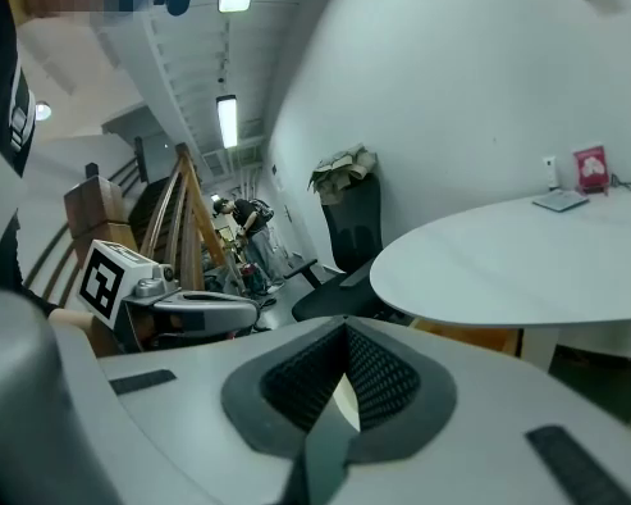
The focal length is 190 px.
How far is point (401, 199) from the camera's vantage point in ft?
3.166

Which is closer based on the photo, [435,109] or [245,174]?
[435,109]

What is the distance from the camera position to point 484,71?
31.4 centimetres

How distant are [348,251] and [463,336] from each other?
0.877m

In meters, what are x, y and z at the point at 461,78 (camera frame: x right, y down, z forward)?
(0.498, -0.602, 0.397)

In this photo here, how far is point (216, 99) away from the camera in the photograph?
148.3 centimetres

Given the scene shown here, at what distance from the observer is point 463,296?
245 millimetres

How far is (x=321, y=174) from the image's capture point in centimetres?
103.6

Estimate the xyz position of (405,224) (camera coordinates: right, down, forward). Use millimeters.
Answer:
(510, -150, 1024)

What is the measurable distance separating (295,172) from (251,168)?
2.172 meters

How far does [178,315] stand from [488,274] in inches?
16.59

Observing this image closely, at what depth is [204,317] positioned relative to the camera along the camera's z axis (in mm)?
174

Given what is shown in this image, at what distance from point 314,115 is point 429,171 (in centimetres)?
115.4

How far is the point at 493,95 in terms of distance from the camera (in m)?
0.339

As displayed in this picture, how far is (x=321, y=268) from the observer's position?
9.688ft

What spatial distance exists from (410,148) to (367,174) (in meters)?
0.252

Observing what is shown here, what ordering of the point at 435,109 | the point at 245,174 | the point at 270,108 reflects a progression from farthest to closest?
the point at 245,174 → the point at 270,108 → the point at 435,109

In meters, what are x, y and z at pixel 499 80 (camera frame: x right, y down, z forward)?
(0.562, -0.525, 0.291)

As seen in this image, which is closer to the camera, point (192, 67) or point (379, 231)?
point (379, 231)

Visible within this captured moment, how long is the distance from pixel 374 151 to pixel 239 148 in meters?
3.131

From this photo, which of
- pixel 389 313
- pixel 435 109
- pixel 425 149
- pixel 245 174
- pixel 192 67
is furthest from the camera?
pixel 245 174

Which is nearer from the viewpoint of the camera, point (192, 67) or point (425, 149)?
point (425, 149)

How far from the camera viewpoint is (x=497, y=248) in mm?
293
